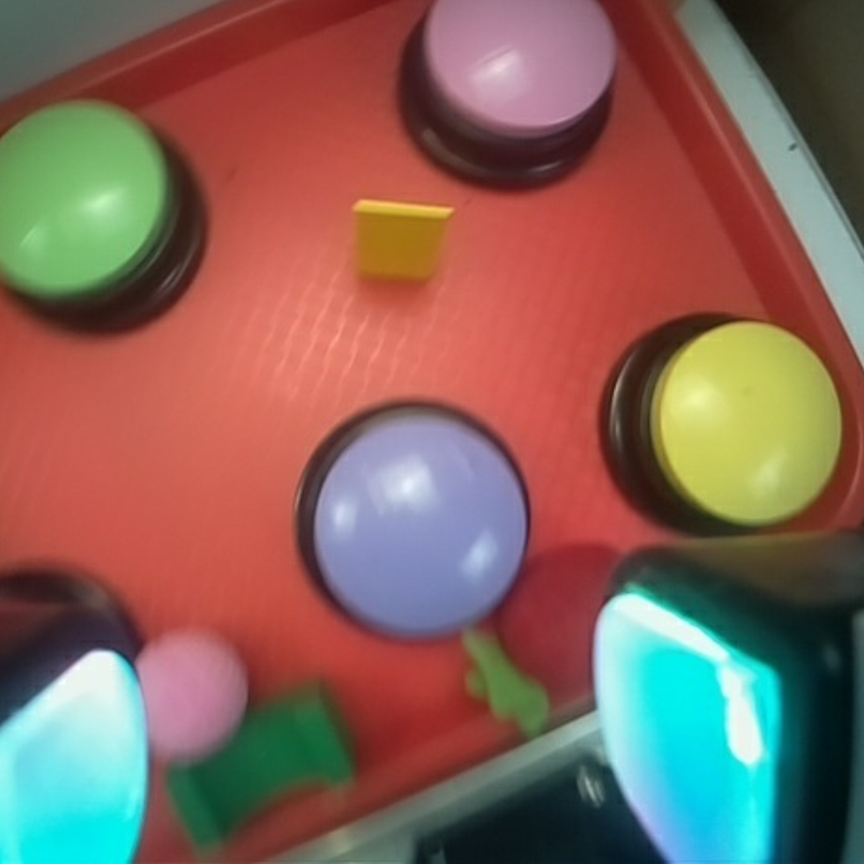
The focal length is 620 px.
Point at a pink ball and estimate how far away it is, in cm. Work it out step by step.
Position in the image: (191, 672)
Edge pixels: (183, 632), (206, 755)
Span in pixels = √((206 − 183)² + (755 − 632)²) = 125 px
Physical span ≈ 4.1 cm
Distance = focal length × physical span / span in pixels = 620 × 4.1 / 125 = 20.3 cm
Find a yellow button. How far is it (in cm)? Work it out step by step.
Position in the image: (747, 405)
Edge pixels: (746, 321), (746, 525)
Span in pixels = 525 − 321 = 204 px
Physical span ≈ 7.1 cm
Distance = focal length × physical span / span in pixels = 620 × 7.1 / 204 = 21.6 cm
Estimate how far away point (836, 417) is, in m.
0.207
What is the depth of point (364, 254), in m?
0.226
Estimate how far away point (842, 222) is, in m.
0.259
